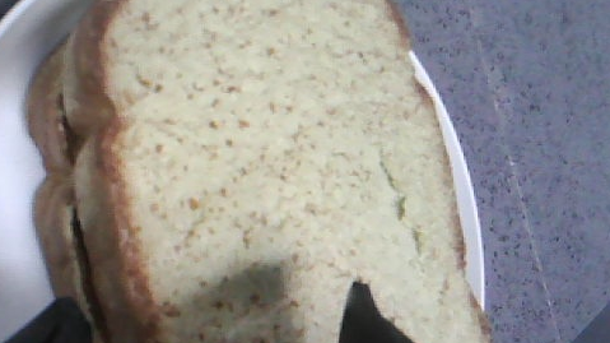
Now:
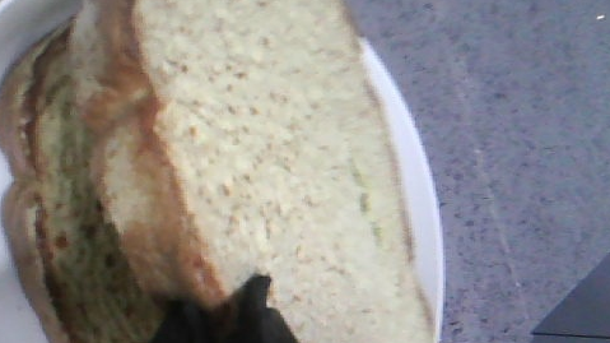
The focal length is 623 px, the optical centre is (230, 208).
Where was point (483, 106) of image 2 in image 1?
[517, 117]
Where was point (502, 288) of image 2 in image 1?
[534, 307]
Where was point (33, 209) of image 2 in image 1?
[70, 207]
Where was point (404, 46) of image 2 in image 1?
[440, 52]
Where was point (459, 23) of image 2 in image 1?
[493, 32]
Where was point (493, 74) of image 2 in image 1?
[527, 85]
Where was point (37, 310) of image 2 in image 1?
hidden
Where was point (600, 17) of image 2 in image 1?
out of view
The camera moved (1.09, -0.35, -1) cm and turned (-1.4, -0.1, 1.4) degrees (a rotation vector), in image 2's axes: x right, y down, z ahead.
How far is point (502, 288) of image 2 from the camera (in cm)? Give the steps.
Same point in image 1: (534, 307)
Lens distortion: small
With the camera's turn undone = (534, 307) rotated by (1.4, 0.1, -1.4) degrees = (536, 284)
Parallax in x = 536 - 502 = 34 px
Pixels from centre = 536 - 230 = 306 px
Depth = (focal length * move right - pixels from centre * move ahead) / parallax = (623 * 1.09 - 306 * (-1)) / 34 = (679.07 - (-306)) / 34 = 985.07 / 34 = 29.0 cm
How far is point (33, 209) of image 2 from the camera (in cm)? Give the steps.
Same point in image 1: (70, 207)
Lens distortion: small
With the camera's turn undone = (70, 207) rotated by (1.4, 0.1, -1.4) degrees = (71, 196)
Parallax in x = 71 - 33 = 38 px
Pixels from centre = 71 - 230 = -159 px
Depth = (focal length * move right - pixels from centre * move ahead) / parallax = (623 * 1.09 - (-159) * (-1)) / 38 = (679.07 - 159) / 38 = 520.07 / 38 = 13.7 cm
